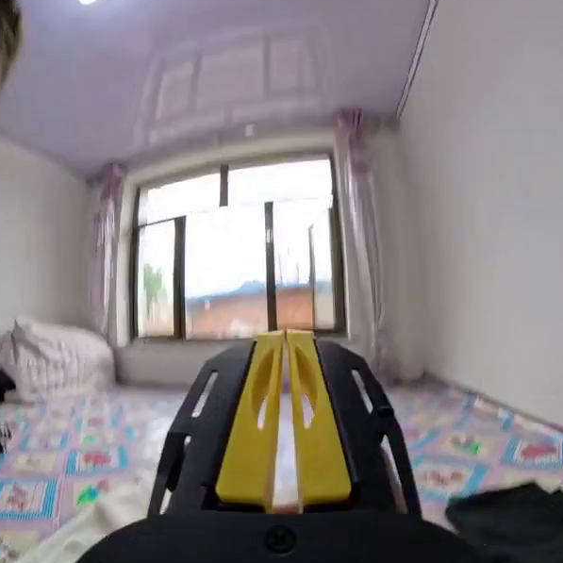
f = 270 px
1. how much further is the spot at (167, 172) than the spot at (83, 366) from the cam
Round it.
Roughly 0.7 metres.
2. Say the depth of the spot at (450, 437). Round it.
Roughly 0.8 metres.
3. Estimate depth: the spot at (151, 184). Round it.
Roughly 2.6 metres.
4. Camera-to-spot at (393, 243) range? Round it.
Roughly 1.9 metres.
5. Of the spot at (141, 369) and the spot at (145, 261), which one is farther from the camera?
The spot at (145, 261).
